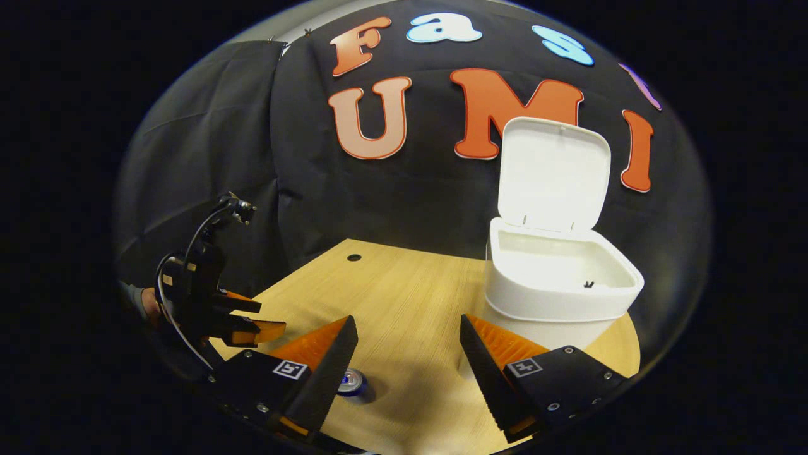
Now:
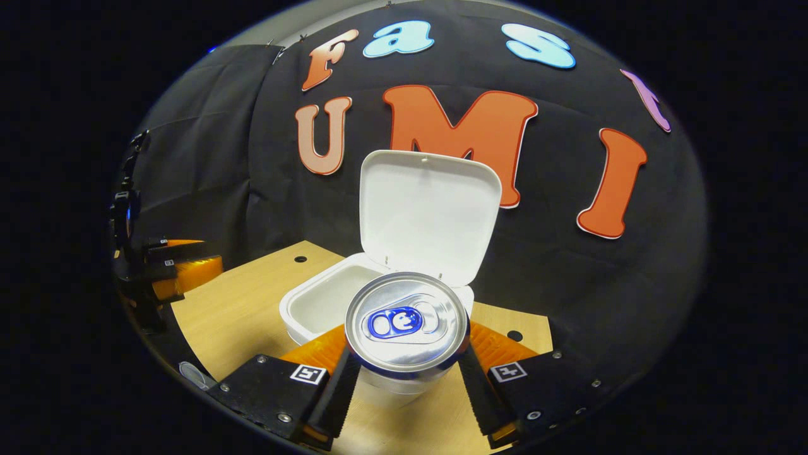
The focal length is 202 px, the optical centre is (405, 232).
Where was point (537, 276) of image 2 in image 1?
hidden
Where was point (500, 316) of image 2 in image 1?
hidden
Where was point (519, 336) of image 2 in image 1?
hidden
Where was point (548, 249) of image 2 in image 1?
hidden
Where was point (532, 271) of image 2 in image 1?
hidden
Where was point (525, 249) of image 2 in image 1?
hidden
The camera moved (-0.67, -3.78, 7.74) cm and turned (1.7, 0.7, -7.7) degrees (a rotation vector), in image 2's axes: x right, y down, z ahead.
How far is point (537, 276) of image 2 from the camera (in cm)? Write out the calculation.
Match in image 1: hidden, so can't triangulate
Depth ≈ 46.2 cm
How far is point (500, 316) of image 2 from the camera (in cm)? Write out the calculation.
Match in image 1: hidden, so can't triangulate
Depth ≈ 53.9 cm
